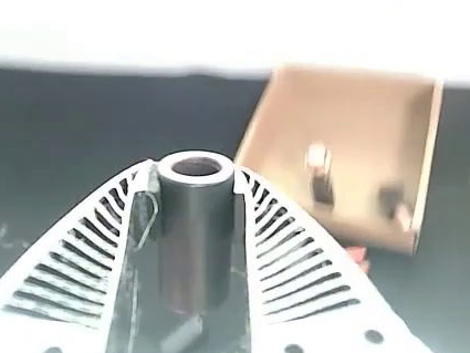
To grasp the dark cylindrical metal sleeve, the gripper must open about 0.02 metres.
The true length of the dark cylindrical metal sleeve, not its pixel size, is 0.04 metres.
